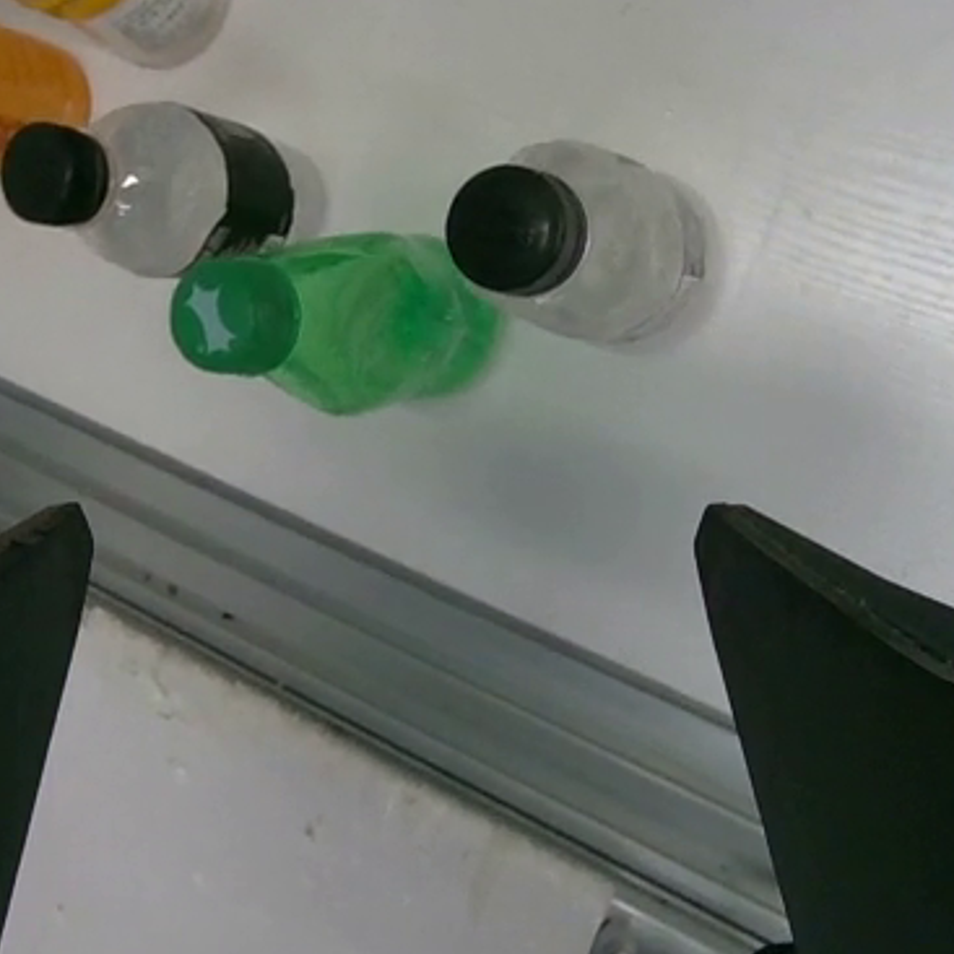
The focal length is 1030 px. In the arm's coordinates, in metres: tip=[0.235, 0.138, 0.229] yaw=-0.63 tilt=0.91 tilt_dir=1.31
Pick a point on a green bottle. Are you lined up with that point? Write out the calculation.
Green bottle: at (339, 321)
Spot straight below the gripper: (674, 421)
Error right in the image ≈ -0.070 m
Error up in the image ≈ 0.035 m
Image right, in the arm's axes = (cos(yaw), sin(yaw)) = (cos(-0.63), sin(-0.63)) = (0.808, -0.589)
Image up, in the arm's axes = (-sin(yaw), cos(yaw)) = (0.589, 0.808)
Move = error right × image right + error up × image up = -0.070 × (0.808, -0.589) + 0.035 × (0.589, 0.808) = (-0.036, 0.070) m
Target = tip + move = (0.235, 0.138) + (-0.036, 0.070) = (0.199, 0.208) m
Distance to move = √((-0.036)² + 0.070²) = 0.079 m
Lined up (within 0.02 m)? 0.079 ≥ 0.02, so no
